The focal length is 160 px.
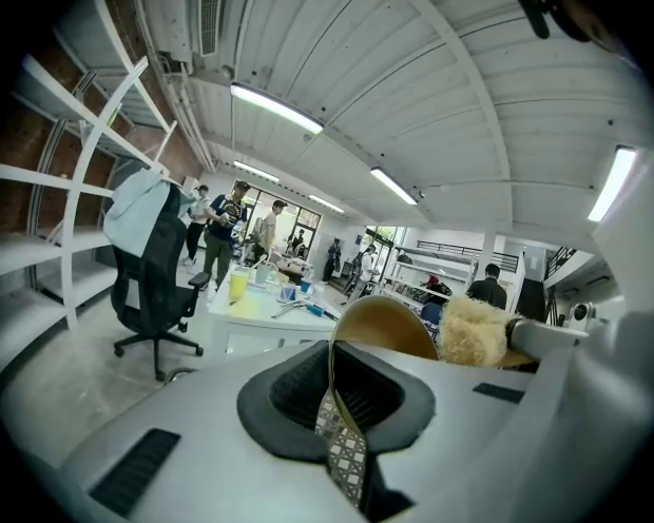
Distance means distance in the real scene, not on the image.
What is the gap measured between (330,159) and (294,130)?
913 mm

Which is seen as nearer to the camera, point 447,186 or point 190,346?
point 190,346

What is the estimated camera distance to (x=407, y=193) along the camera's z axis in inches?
99.75

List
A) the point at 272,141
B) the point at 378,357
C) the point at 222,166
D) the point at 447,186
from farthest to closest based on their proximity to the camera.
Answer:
the point at 222,166, the point at 272,141, the point at 447,186, the point at 378,357

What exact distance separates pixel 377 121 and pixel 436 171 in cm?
125.0

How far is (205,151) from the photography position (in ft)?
8.625

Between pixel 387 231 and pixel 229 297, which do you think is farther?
pixel 387 231

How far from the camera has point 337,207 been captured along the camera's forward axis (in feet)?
15.603

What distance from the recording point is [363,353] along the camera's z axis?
0.269 feet

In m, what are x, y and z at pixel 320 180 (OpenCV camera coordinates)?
(-0.187, -2.153, 3.970)

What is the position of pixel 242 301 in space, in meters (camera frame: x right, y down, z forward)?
(-0.338, 0.157, 0.581)

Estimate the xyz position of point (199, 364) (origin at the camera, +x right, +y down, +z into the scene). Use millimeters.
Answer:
(-947, 762, 873)

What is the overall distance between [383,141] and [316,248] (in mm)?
3601

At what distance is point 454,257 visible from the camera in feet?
9.082

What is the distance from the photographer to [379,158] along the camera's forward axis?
2.374 m

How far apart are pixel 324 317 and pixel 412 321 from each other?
2.029 feet

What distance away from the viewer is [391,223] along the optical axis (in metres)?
4.461

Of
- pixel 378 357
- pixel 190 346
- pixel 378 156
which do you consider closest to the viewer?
pixel 378 357

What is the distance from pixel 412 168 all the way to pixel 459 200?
1228 mm

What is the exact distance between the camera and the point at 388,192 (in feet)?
10.999

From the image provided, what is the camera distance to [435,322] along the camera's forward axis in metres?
2.378

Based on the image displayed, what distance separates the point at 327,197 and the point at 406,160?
106.16 inches

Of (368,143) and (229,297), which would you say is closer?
(229,297)
